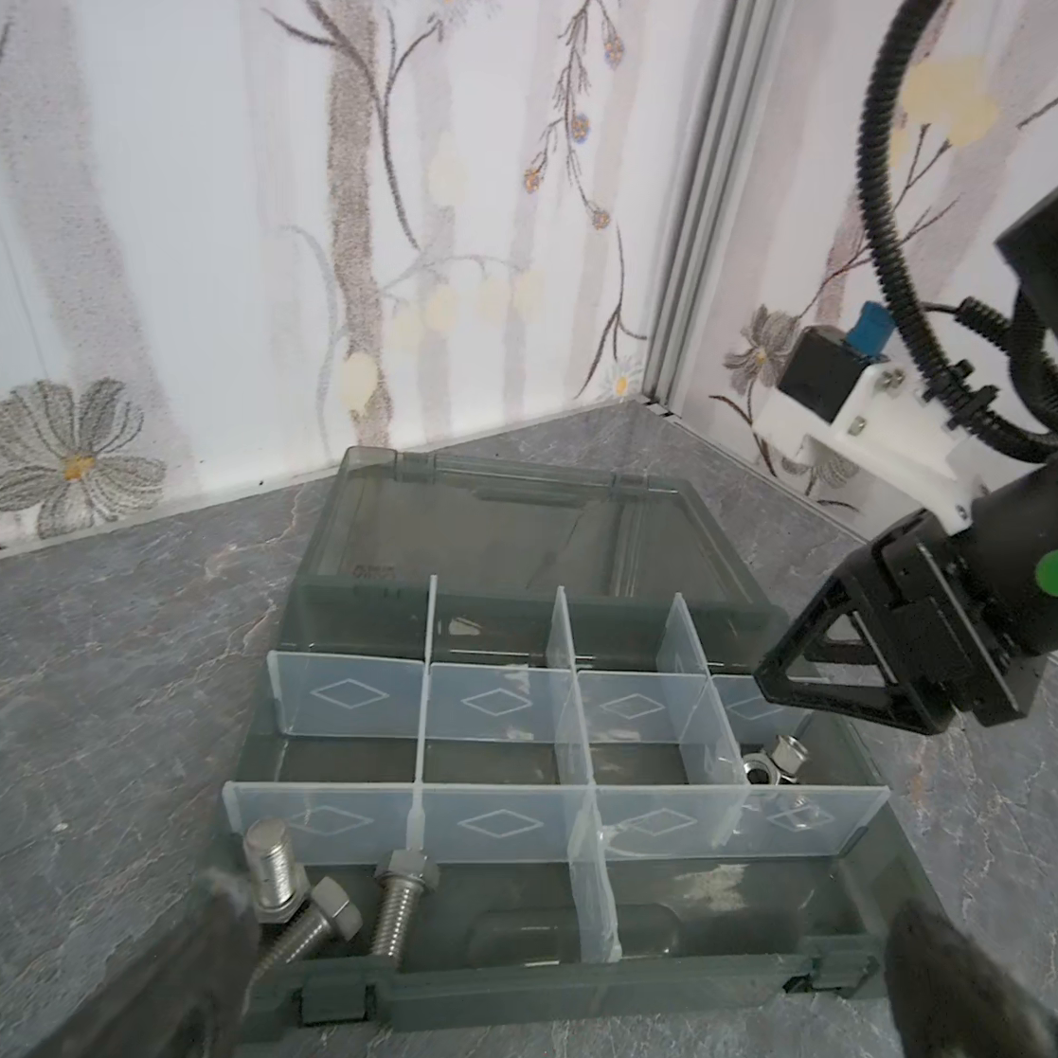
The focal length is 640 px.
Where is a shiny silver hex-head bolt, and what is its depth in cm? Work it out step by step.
Position in the image: (277, 878)
Edges: (265, 819), (287, 920)
Size in the image = √((287 − 265)² + (920 − 819)²) = 103 px
Real size ≈ 4.0 cm
Depth = focal length × real size ÷ size in the image = 640 × 4.0 ÷ 103 = 24.9 cm
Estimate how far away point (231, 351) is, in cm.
44.6
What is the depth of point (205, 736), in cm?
31.3
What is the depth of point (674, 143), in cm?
64.3
